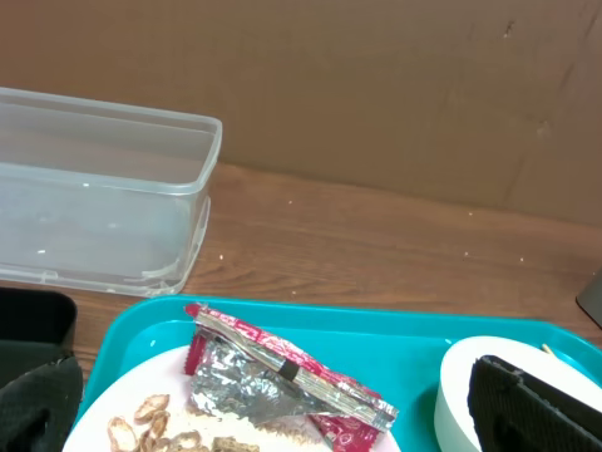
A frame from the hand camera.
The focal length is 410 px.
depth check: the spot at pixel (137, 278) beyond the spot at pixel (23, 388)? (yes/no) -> yes
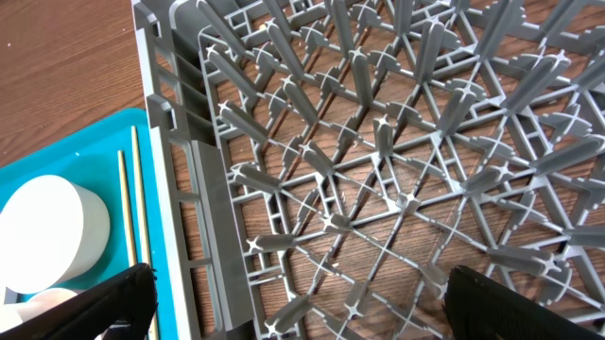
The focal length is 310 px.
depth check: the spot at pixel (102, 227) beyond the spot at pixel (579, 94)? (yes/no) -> yes
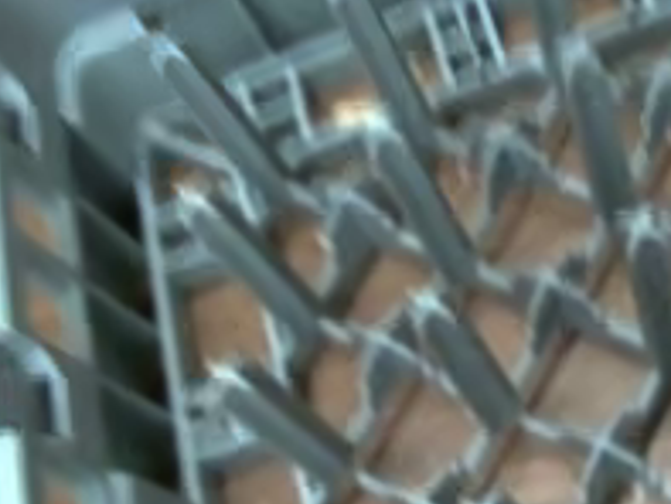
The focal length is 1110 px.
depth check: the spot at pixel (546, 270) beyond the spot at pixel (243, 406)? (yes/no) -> yes
